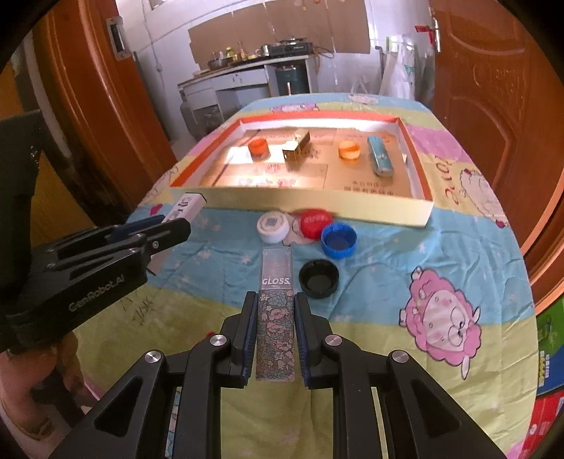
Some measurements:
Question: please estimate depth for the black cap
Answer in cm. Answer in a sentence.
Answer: From where the picture was taken, the black cap is about 16.5 centimeters away.

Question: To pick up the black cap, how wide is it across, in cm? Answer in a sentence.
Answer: In reality, the black cap is 3.0 centimeters wide.

